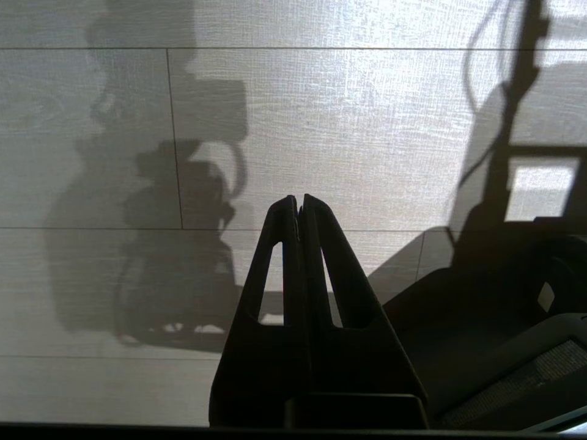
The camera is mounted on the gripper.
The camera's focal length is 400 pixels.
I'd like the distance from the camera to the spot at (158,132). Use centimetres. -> 40.8 cm or so.
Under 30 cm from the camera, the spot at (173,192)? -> No.
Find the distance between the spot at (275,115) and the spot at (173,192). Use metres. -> Around 0.139 m, point to point.
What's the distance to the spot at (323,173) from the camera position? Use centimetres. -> I'd say 43.5 cm.
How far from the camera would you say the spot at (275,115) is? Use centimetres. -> It's roughly 40.8 cm from the lens.
